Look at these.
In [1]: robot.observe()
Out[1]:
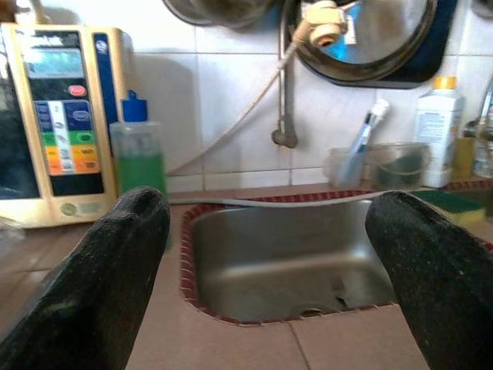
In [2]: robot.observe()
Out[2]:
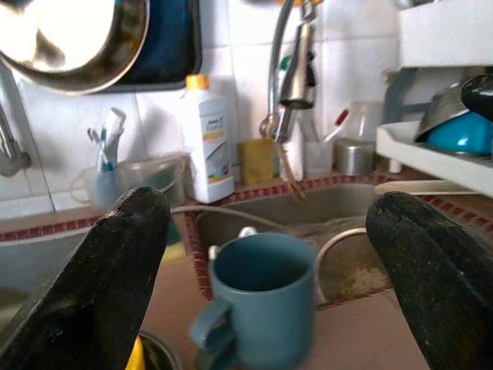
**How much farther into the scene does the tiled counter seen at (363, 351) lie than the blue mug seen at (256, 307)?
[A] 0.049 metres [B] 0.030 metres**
[A]

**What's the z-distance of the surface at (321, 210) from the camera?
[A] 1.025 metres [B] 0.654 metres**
[B]

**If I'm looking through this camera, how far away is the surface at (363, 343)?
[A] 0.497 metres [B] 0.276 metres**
[B]

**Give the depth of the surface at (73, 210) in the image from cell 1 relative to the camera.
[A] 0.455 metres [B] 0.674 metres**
[A]

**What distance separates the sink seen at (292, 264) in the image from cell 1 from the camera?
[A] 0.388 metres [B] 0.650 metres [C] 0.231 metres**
[B]

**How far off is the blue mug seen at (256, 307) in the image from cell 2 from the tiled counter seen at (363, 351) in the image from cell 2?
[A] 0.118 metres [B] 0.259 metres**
[A]

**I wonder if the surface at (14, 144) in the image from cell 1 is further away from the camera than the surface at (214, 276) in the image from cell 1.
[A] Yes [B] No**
[B]

